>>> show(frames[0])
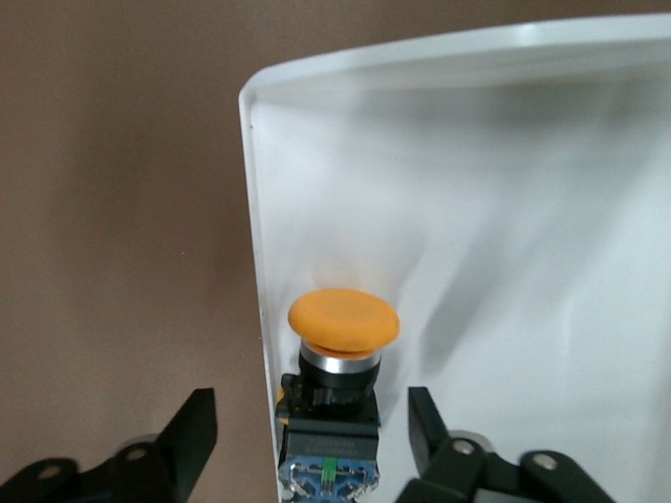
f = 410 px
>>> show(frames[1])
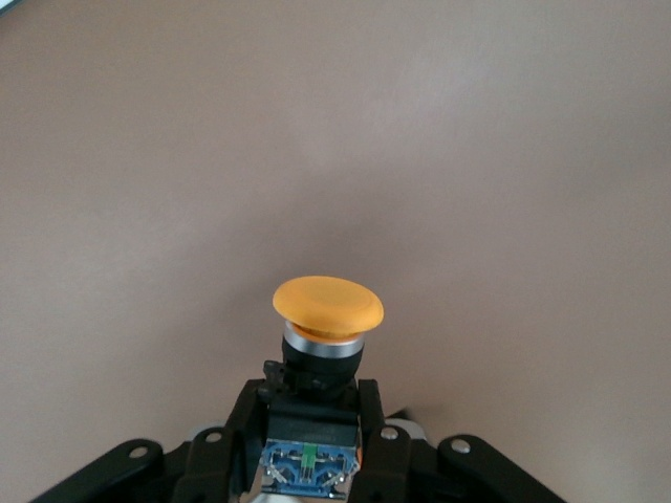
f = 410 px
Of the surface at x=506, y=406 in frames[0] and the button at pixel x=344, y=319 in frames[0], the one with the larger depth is the surface at x=506, y=406 in frames[0].
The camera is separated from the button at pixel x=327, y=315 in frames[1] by 13 cm.
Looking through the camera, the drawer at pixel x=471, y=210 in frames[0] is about 15 cm away.
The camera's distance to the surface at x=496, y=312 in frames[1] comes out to 45 cm.
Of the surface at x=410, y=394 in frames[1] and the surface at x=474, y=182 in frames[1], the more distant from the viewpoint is the surface at x=410, y=394 in frames[1].
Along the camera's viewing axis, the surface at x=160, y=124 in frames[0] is 34 cm out.
